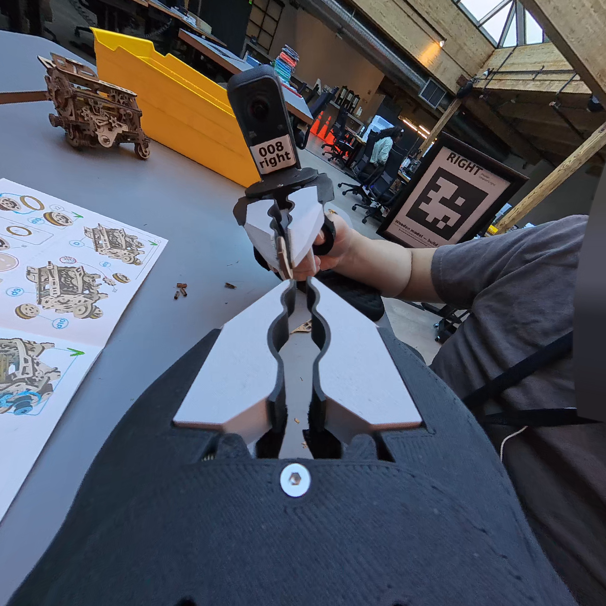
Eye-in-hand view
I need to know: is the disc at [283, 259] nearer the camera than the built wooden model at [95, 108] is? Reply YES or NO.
YES

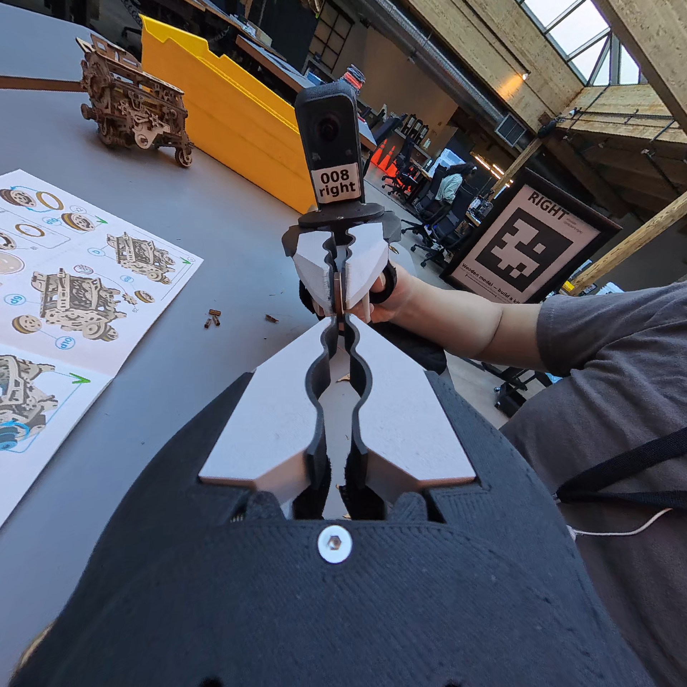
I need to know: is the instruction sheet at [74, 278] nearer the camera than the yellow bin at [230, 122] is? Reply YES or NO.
YES

